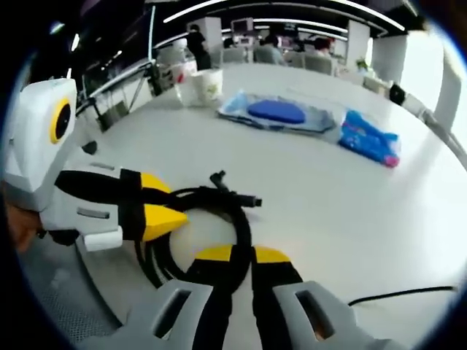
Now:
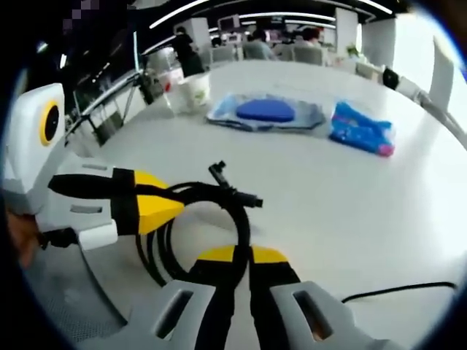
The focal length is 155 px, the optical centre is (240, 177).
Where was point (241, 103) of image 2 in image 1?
[253, 102]
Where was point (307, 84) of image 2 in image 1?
[317, 92]
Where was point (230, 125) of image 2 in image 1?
[241, 122]
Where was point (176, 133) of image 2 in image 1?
[184, 125]
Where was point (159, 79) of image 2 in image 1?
[172, 69]
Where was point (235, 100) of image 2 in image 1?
[246, 99]
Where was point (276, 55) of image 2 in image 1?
[287, 62]
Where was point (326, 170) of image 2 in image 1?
[335, 174]
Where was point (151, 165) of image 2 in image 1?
[156, 153]
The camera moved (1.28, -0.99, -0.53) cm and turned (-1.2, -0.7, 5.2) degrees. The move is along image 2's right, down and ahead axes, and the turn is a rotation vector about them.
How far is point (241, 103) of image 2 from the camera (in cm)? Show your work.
Match in image 1: (253, 102)
Lens distortion: too large to triangulate
Depth by eye ≈ 29.7 cm
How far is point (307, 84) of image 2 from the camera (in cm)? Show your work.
Match in image 1: (317, 92)
Lens distortion: too large to triangulate
Depth by eye ≈ 39.0 cm
